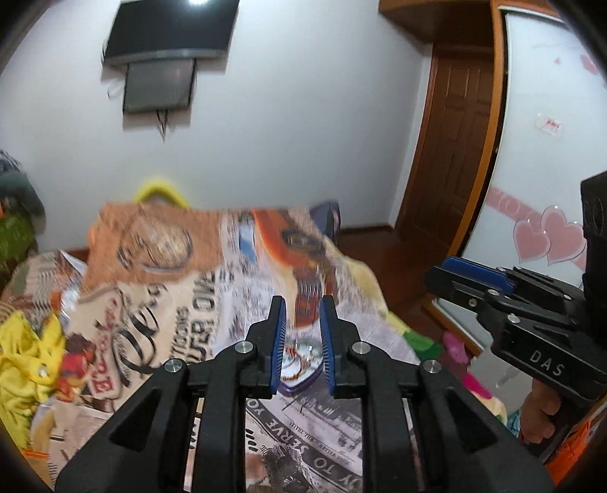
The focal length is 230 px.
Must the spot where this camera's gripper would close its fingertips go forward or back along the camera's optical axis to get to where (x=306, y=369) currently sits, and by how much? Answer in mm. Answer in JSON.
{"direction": "forward", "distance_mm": 180}

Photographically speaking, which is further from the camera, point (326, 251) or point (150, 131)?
point (150, 131)

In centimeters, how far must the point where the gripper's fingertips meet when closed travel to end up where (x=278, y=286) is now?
34.1

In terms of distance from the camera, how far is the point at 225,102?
1100 mm

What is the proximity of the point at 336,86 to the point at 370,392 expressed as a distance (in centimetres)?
171.7

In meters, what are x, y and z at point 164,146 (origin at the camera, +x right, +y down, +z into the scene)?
(-0.791, -0.552, 1.065)

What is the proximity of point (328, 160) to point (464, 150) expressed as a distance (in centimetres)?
111.6

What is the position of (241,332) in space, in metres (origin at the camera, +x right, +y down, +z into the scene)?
(-0.106, 0.148, 0.364)

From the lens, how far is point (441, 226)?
1735 millimetres

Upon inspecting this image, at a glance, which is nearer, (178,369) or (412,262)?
(178,369)

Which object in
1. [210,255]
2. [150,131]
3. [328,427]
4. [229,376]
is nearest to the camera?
[229,376]

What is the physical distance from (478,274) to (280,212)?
0.77 meters

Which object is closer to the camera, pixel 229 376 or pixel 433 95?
pixel 229 376

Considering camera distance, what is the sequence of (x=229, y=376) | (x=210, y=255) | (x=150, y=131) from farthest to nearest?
(x=150, y=131)
(x=210, y=255)
(x=229, y=376)

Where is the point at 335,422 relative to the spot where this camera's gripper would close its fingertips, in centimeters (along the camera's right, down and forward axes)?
(4.1, 20.2, 11.2)

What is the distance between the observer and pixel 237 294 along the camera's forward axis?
40.4 centimetres

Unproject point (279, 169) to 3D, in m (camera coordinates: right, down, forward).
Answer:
(-0.165, -0.497, 1.492)

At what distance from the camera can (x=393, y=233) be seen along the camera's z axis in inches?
88.83

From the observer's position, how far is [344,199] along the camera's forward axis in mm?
1889

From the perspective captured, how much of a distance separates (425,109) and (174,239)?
2164 millimetres

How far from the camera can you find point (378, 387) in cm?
5.9

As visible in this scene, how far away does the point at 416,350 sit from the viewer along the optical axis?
374 millimetres

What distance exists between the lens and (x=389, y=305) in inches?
53.59

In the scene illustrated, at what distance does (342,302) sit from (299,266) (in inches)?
8.49

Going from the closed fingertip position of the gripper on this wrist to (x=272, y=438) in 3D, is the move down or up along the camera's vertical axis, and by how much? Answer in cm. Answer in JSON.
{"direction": "down", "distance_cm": 20.6}

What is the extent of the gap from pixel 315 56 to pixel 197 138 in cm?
91.6

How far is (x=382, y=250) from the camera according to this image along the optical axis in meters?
1.97
